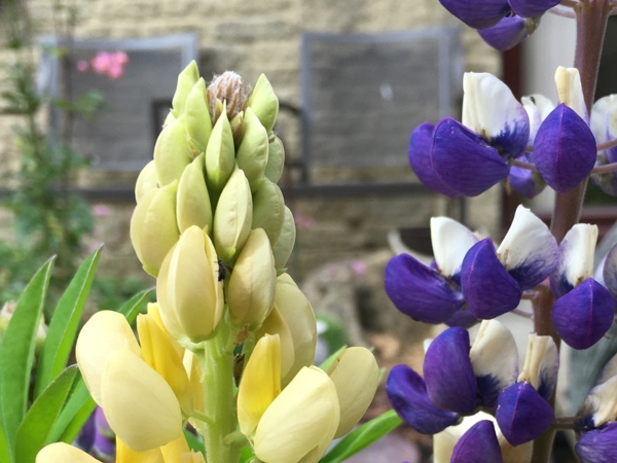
lens-to-unopened flower bud at <190, 288> distance - 20.6cm
the unopened flower bud at <190, 288> len - 1.7cm
the narrow green leaflet at <21, 349> range from camera - 29.7cm
the unopened flower bud at <190, 288> width, estimated - 1.0cm
